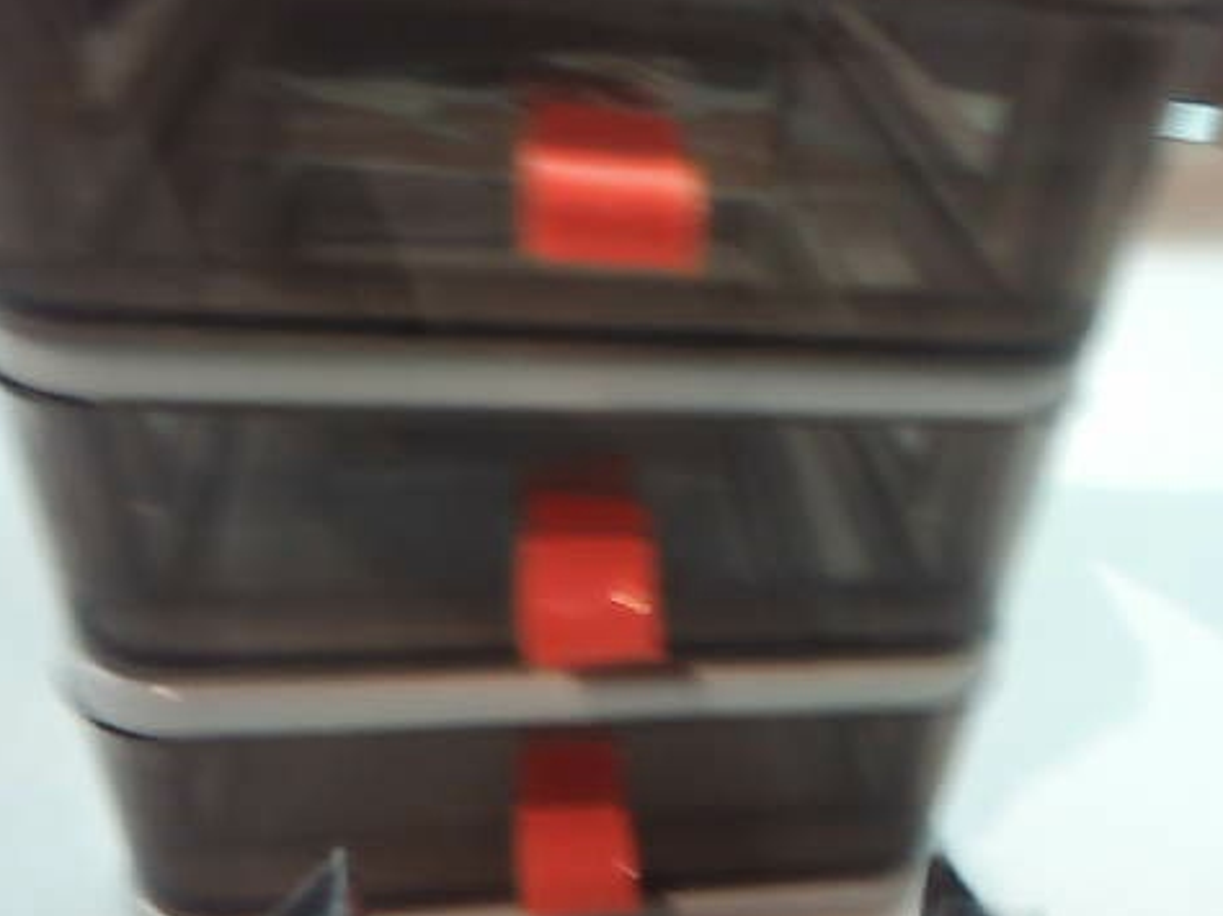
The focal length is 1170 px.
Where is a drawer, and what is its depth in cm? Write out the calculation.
Pixel: (532, 525)
Opposite edges: (44, 507), (1017, 513)
Size in the image = √((1017 - 44)² + (513 - 507)²) = 973 px
Actual size ≈ 12.1 cm
Depth = focal length × actual size / size in the image = 1170 × 12.1 / 973 = 14.5 cm
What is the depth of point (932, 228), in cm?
13.1
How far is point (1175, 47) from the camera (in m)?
0.13
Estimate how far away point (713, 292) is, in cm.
13.1
